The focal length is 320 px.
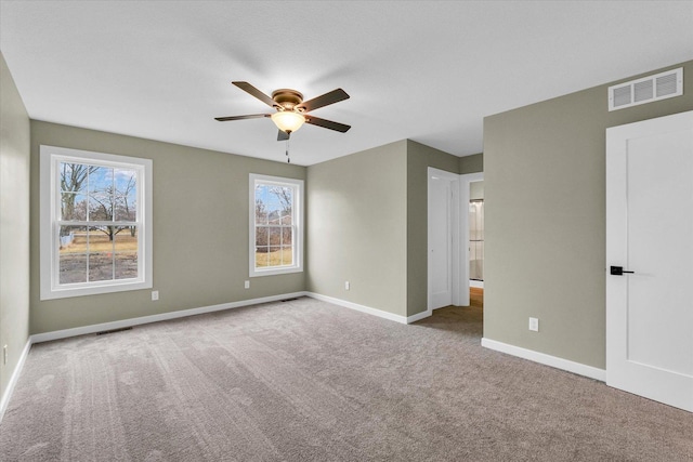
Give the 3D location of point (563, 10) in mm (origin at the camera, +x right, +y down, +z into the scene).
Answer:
(1260, -1282, 1868)

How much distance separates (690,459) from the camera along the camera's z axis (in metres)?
1.83

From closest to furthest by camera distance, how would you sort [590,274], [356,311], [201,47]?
[201,47]
[590,274]
[356,311]

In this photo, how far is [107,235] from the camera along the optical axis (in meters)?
4.28

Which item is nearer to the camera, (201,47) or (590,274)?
(201,47)

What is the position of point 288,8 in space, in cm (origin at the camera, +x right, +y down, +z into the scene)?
(-33, -128, 185)

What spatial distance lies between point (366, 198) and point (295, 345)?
247 cm

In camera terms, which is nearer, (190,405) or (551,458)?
(551,458)

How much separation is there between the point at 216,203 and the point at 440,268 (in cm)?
378

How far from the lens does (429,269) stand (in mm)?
4832

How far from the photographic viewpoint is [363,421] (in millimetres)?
2178

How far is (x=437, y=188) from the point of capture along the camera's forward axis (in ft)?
17.1

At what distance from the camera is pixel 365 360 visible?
10.5ft

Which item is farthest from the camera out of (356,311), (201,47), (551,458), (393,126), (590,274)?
(356,311)

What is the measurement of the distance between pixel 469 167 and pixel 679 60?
120 inches

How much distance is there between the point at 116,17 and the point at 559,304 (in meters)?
4.05

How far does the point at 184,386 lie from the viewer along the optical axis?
8.71ft

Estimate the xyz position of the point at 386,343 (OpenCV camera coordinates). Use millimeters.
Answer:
(451, 1284, 3670)

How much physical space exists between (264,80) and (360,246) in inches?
119

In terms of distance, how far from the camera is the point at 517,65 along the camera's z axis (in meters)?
2.48

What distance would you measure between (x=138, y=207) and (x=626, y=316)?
5568 millimetres

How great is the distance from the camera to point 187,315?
482 centimetres

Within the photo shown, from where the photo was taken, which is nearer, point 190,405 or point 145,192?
point 190,405
